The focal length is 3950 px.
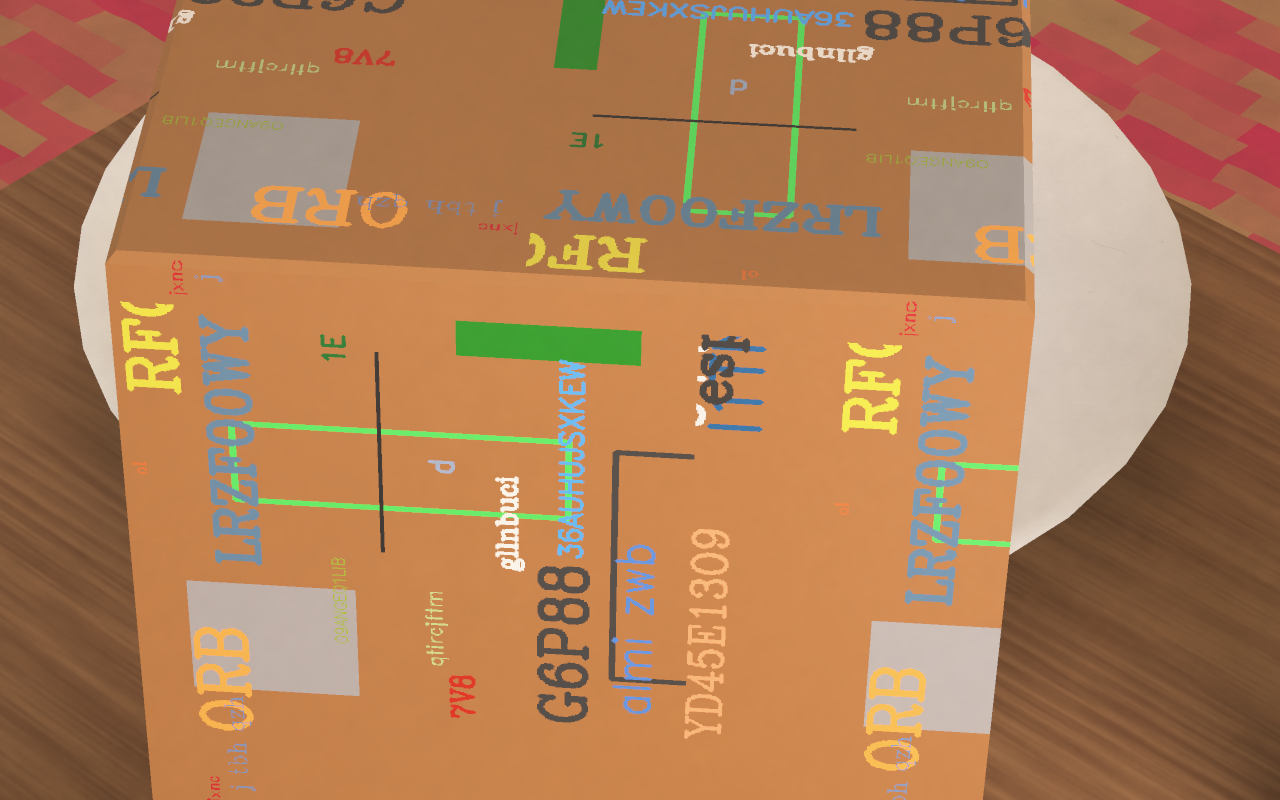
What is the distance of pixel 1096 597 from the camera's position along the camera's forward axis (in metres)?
0.631

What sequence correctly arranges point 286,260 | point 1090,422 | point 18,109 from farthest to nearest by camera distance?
point 18,109
point 1090,422
point 286,260

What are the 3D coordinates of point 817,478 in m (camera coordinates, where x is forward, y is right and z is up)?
(0.320, 0.014, -0.006)

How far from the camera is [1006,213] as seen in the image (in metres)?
0.316

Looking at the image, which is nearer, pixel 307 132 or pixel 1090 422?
pixel 307 132

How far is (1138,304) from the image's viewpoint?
0.659m

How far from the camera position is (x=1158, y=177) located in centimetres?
181.0

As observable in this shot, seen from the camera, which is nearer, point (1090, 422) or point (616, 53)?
point (616, 53)

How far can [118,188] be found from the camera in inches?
26.54

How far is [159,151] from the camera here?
12.62 inches

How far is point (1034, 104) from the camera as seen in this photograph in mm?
701

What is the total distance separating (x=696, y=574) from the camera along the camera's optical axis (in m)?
0.328

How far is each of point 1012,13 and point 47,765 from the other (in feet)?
0.988

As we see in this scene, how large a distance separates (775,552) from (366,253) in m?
0.043

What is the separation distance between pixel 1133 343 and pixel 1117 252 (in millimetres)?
25

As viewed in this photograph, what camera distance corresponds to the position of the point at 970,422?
1.034ft

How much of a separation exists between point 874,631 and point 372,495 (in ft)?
0.143

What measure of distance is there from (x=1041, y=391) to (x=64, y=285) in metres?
0.171

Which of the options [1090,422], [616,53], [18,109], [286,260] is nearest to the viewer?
[286,260]

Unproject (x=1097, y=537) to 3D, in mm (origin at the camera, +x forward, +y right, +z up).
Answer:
(642, 74, -22)

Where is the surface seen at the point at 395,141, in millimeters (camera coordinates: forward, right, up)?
(322, -20, 21)

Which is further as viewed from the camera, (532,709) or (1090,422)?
(1090,422)

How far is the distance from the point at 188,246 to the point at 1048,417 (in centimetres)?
34.8
